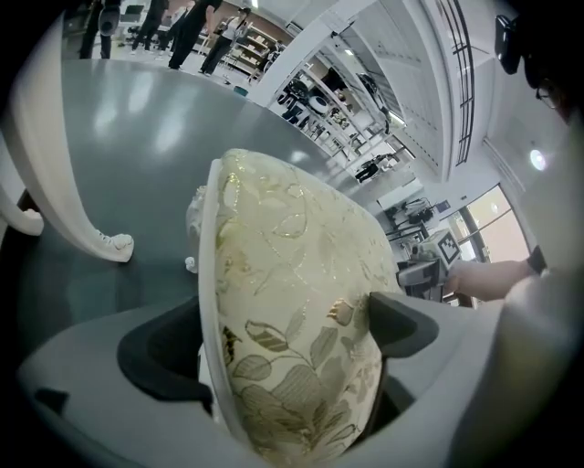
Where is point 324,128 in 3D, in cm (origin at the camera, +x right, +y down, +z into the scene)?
(54.8, -175.4, 196.6)

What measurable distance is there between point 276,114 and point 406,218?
529.1 centimetres

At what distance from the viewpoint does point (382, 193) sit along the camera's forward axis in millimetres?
4259

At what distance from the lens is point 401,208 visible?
4.297 metres

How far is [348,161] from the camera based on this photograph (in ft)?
9.393

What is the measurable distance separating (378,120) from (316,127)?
129.1cm

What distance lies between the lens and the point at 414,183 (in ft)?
12.951

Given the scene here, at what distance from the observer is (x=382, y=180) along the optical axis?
4.230 meters

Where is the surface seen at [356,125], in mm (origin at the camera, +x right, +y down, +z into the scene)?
(1170, -1942, 1998)

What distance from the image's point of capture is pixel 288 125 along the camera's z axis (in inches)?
63.04

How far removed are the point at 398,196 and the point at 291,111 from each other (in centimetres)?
483.6

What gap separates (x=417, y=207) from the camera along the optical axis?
3.910m

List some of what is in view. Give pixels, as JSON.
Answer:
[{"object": "cushion", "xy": [292, 302]}]

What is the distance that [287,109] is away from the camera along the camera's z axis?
1.512 meters
